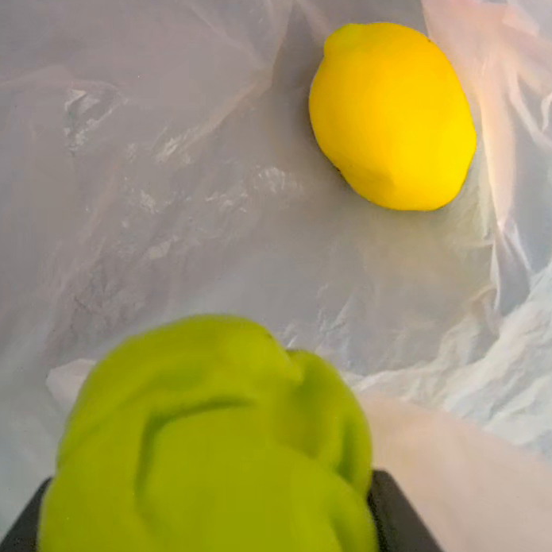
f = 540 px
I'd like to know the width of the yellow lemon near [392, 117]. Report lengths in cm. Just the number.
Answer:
7.8
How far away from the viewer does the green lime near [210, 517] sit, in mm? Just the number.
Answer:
73
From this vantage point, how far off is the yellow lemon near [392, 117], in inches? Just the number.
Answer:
8.9
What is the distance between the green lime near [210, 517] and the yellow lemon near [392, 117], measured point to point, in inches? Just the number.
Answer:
7.4
